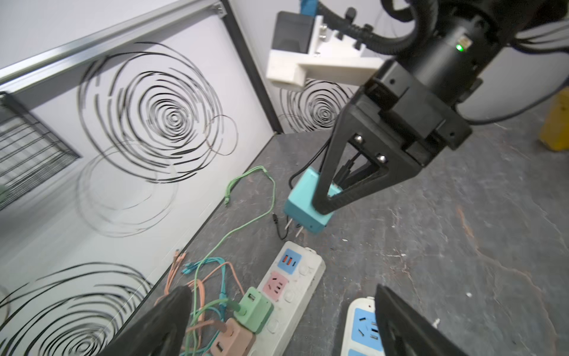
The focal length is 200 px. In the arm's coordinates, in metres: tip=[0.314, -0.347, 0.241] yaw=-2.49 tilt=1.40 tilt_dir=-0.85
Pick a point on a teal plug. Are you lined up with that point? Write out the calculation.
Teal plug: pixel (303, 200)
Going straight down, the gripper lands: below the image
Gap right in the image ≈ 0.011 m
Gap up in the image ≈ 0.085 m
Image right, in the arm's axes = (cos(yaw), sin(yaw)) = (cos(-2.49), sin(-2.49)) = (-0.795, -0.606)
Image up, in the arm's axes = (-sin(yaw), cos(yaw)) = (0.606, -0.795)
Move = gap right × image right + gap up × image up = 0.011 × (-0.795, -0.606) + 0.085 × (0.606, -0.795) = (0.043, -0.074) m
Target = tip + move = (0.314, -0.347) + (0.043, -0.074) = (0.357, -0.421) m
Distance to move = √(0.043² + (-0.074)²) = 0.086 m
Lined up (within 0.02 m)? 0.086 ≥ 0.02, so no
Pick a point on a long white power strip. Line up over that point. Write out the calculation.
Long white power strip: pixel (292, 277)
Going straight down, the gripper lands: below the image
Gap right in the image ≈ -0.060 m
Gap up in the image ≈ 0.121 m
Image right, in the arm's axes = (cos(yaw), sin(yaw)) = (cos(-2.49), sin(-2.49)) = (-0.795, -0.606)
Image up, in the arm's axes = (-sin(yaw), cos(yaw)) = (0.606, -0.795)
Move = gap right × image right + gap up × image up = -0.060 × (-0.795, -0.606) + 0.121 × (0.606, -0.795) = (0.121, -0.060) m
Target = tip + move = (0.314, -0.347) + (0.121, -0.060) = (0.435, -0.407) m
Distance to move = √(0.121² + (-0.060)²) = 0.135 m
Already lined up (within 0.02 m)? 0.135 ≥ 0.02, so no
